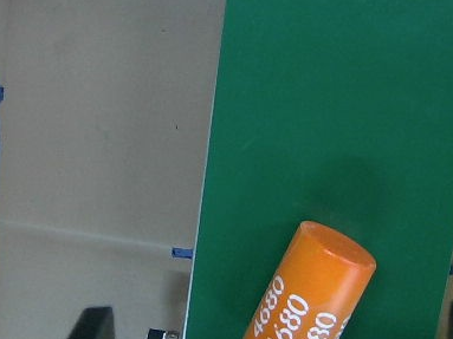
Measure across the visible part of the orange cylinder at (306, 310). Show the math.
Real size ≈ 4.4 cm
Opposite edges: (268, 290), (342, 329)
Apparent size = √((342 − 268)² + (329 − 290)²) = 84 px
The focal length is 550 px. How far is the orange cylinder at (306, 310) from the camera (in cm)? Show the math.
Depth = focal length × real size ÷ apparent size = 550 × 4.4 ÷ 84 = 28.8 cm
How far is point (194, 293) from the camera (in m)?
0.32
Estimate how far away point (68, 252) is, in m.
0.40
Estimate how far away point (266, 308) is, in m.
0.30
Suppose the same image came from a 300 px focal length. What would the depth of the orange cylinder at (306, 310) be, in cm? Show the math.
Depth = focal length × real size ÷ apparent size = 300 × 4.4 ÷ 84 = 15.7 cm
